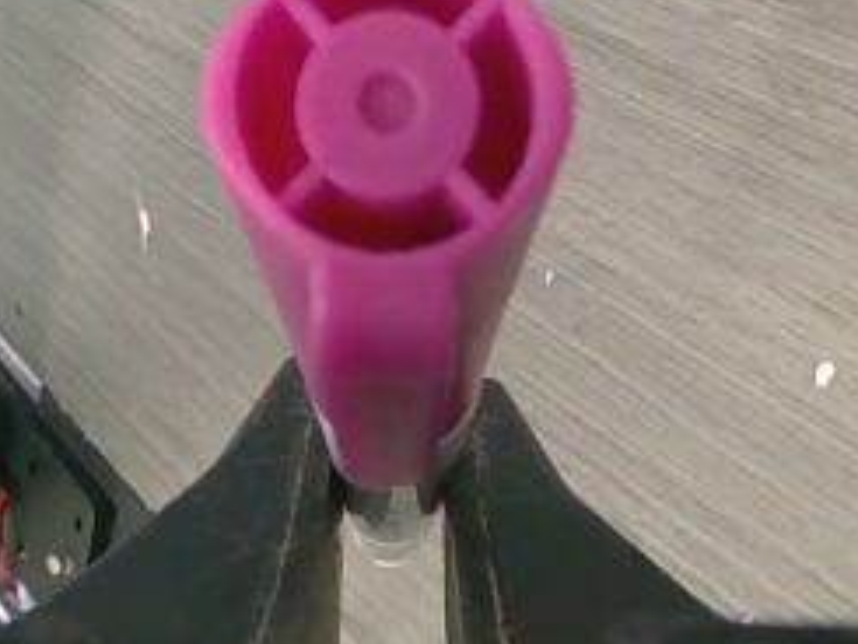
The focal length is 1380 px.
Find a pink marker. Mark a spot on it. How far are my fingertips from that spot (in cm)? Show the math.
Where the fingertips would meet: at (396, 395), depth ≈ 14.9 cm
Pink marker: at (390, 89), depth ≈ 6.9 cm
Forward = object depth - fingertip depth = 6.9 - 14.9 = -8.0 cm
Right of the fingertips ≈ 0.1 cm
Down from the fingertips ≈ -2.5 cm
Total distance = sqrt(forward^2 + right^2 + down^2) = sqrt((-8.0)^2 + 0.1^2 + (-2.5)^2) = 8.4 cm
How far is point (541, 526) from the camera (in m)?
0.097
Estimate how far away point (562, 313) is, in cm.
34.4
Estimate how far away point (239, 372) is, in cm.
45.5
